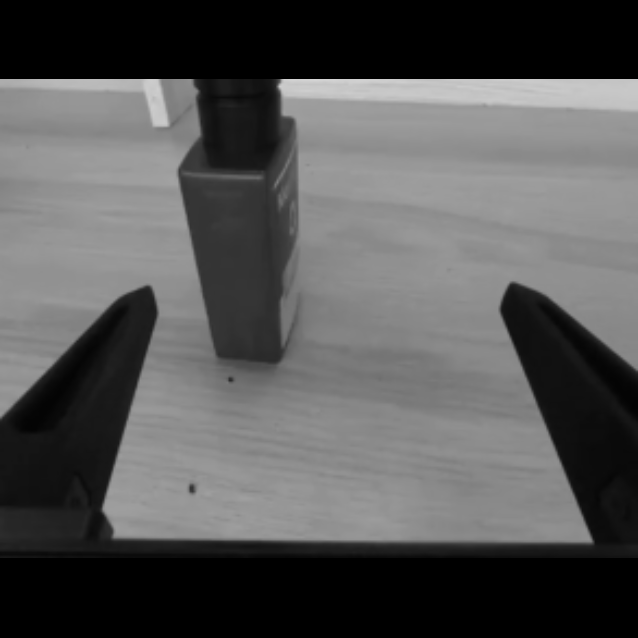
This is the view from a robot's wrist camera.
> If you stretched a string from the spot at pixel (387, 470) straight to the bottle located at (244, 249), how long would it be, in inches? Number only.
4.3
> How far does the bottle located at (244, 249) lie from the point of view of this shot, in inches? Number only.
6.8
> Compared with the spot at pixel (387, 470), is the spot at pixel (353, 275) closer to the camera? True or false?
False
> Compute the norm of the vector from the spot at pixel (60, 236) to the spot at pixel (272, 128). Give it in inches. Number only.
9.0
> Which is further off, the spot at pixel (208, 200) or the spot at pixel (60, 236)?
spot at pixel (60, 236)
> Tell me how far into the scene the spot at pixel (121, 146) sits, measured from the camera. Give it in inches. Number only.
16.6
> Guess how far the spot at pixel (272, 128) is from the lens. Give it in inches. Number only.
6.3
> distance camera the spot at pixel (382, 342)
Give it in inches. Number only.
9.4
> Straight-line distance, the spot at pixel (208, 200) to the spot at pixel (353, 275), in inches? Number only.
5.3
